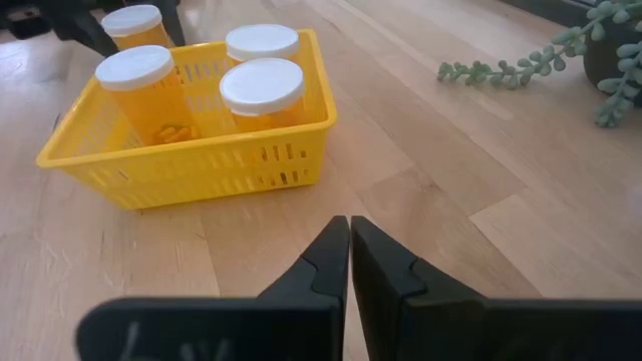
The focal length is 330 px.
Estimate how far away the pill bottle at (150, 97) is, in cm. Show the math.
Actual span ≈ 4.0 cm
Edge pixels: (120, 108), (181, 86)
Span in the image = sqrt((181 - 120)^2 + (108 - 86)^2) = 65 px
Depth = focal length * actual span / span in the image = 330 * 4.0 / 65 = 20.3 cm
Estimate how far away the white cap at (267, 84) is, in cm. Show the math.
Actual span ≈ 4.4 cm
Edge pixels: (221, 95), (302, 77)
Span in the image = sqrt((302 - 221)^2 + (95 - 77)^2) = 83 px
Depth = focal length * actual span / span in the image = 330 * 4.4 / 83 = 17.5 cm
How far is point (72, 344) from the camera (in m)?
0.159
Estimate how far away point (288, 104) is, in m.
0.173
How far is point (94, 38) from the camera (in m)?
0.295
